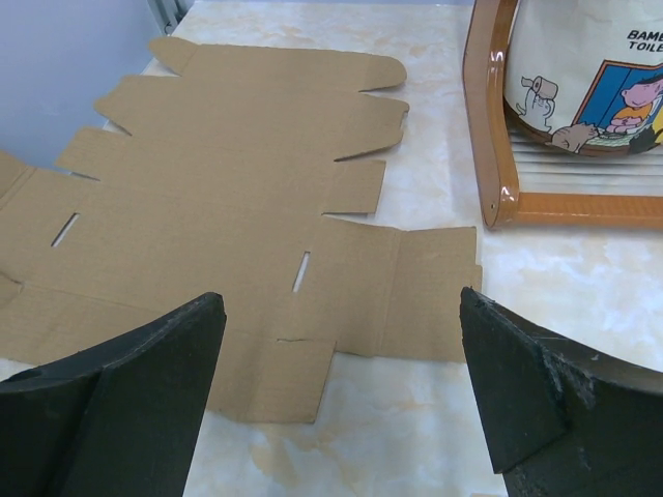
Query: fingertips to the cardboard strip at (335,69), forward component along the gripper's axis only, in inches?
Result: ~11.1 in.
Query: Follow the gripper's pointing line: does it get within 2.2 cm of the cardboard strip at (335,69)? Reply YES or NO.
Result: NO.
